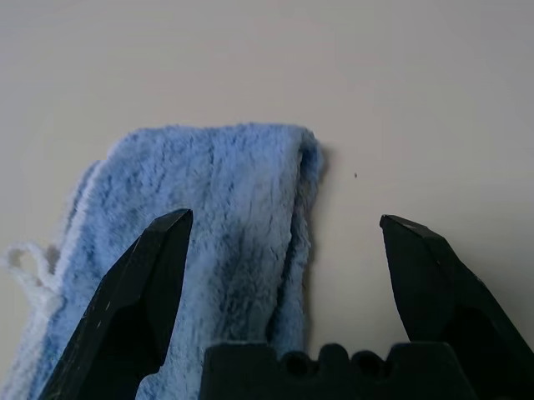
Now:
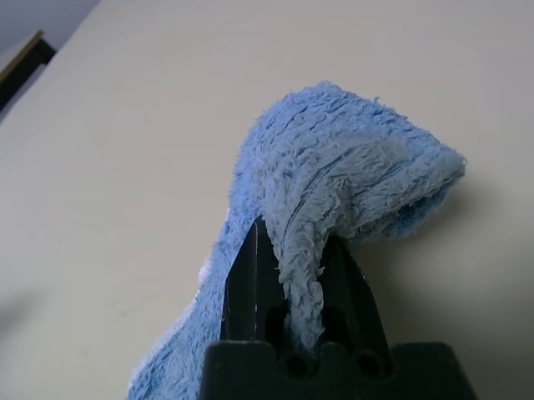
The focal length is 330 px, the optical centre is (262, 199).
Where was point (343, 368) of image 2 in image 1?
on the gripper
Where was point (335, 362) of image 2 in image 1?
on the gripper
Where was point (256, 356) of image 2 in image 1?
on the gripper
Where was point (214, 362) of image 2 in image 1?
on the gripper
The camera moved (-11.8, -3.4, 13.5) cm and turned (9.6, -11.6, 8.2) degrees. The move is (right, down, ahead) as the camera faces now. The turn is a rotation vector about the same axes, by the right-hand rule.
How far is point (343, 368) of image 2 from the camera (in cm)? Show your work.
Match in image 1: it moves with the camera, so can't triangulate
Depth ≈ 6.0 cm
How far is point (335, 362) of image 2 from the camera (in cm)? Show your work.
Match in image 1: it moves with the camera, so can't triangulate
Depth ≈ 6.1 cm
